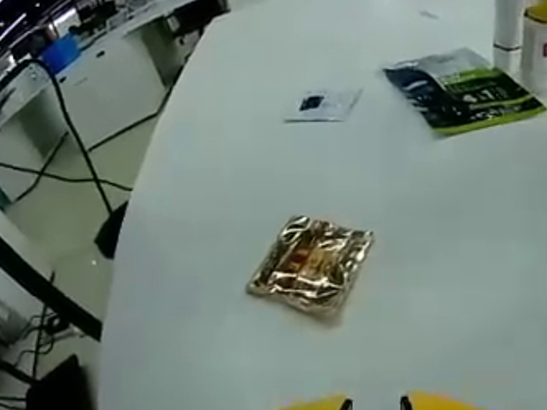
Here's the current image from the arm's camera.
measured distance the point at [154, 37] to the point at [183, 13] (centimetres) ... 54.9
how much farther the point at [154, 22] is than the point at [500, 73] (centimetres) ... 227.0
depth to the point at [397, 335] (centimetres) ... 15.9
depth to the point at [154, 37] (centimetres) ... 257.0
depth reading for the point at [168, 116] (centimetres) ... 46.9
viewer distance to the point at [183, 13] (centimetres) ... 291.2
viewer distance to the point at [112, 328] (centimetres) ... 23.4
